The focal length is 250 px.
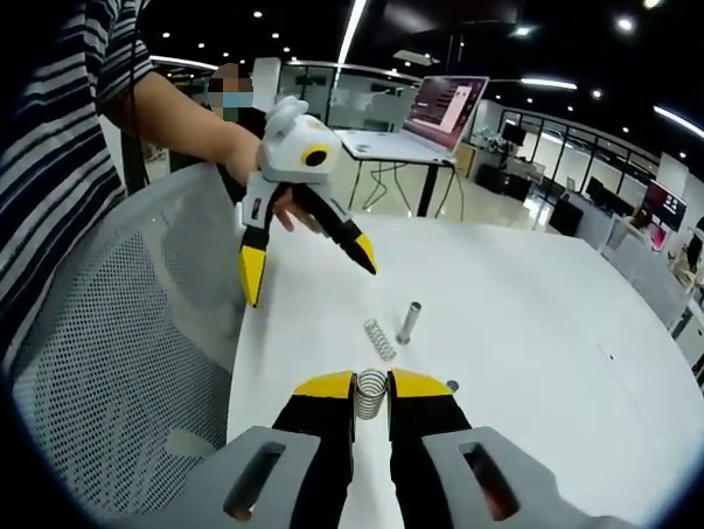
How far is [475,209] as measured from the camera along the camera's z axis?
125.82 inches

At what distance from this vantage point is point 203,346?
0.760 feet

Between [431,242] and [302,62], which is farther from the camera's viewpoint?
[302,62]

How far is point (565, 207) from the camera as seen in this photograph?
3107mm

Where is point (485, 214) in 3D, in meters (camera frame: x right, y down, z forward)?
(1.867, -0.713, 3.082)

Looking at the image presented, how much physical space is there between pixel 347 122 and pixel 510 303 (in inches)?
221.37

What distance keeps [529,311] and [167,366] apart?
0.513m

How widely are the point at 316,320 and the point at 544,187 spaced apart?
5825 millimetres

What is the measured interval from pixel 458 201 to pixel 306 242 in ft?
11.508

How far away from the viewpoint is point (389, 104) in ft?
15.340

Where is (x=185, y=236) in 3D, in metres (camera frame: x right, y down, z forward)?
(-0.201, -0.034, 0.247)

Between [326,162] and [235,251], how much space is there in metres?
0.198

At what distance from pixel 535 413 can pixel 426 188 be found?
768 mm

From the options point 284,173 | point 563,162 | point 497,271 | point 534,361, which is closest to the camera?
point 284,173

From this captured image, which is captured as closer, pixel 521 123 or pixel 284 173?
pixel 284 173

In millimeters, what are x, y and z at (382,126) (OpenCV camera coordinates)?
(658, -3119, 4960)

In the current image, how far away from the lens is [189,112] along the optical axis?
0.204 meters

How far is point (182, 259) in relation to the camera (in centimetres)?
23.8

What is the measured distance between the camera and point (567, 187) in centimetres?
329.7

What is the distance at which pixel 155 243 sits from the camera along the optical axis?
20.1 centimetres

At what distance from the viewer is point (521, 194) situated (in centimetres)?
408.9

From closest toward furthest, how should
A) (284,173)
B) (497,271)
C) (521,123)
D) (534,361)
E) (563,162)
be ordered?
(284,173)
(534,361)
(497,271)
(563,162)
(521,123)

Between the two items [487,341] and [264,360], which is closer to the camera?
[264,360]
